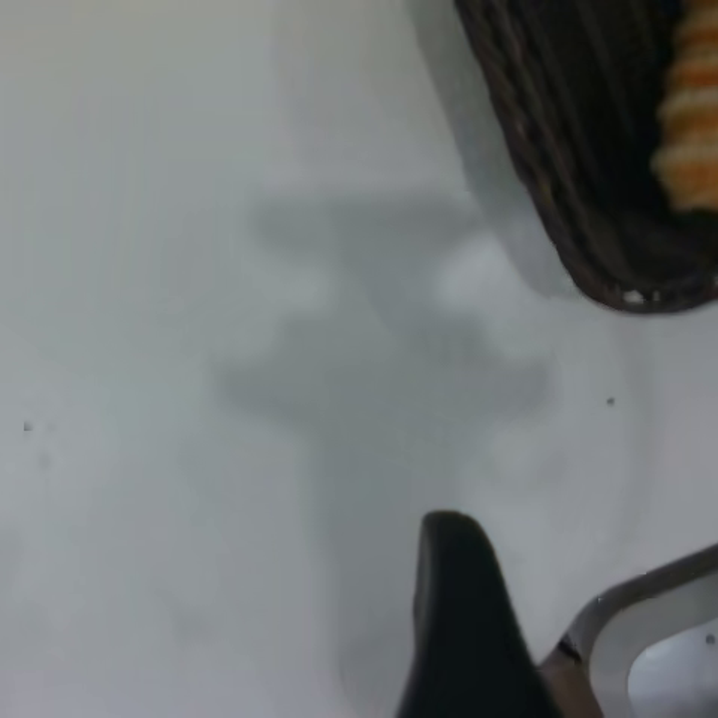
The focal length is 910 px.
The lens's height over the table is 18.2 inches.
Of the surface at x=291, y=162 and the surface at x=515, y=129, the surface at x=291, y=162 is lower.
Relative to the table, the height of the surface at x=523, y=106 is 3.4 inches.
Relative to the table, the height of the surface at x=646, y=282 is 3.9 inches.
